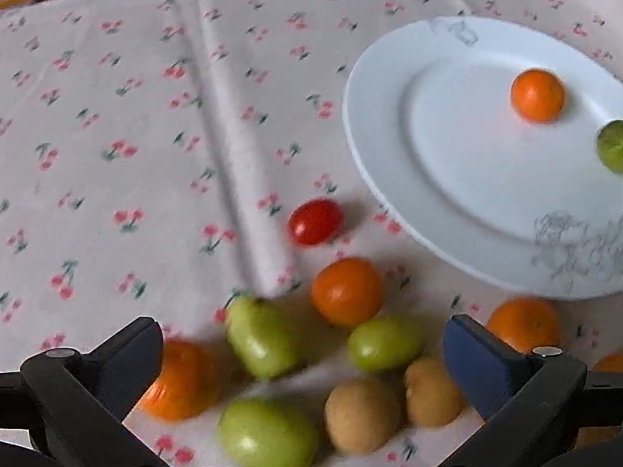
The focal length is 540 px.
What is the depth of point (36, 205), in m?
0.24
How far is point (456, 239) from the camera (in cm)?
23.4
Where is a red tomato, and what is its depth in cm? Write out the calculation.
Position in the image: (315, 220)
Endpoints: (288, 233), (342, 212)
Size in pixels = sqrt((342 - 288)^2 + (233 - 212)^2) = 58 px
True size ≈ 2.6 cm
Depth = focal length * true size / size in pixels = 540 * 2.6 / 58 = 24.2 cm
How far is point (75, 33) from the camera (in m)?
0.32
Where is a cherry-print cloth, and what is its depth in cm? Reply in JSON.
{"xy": [31, 145], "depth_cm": 26.5}
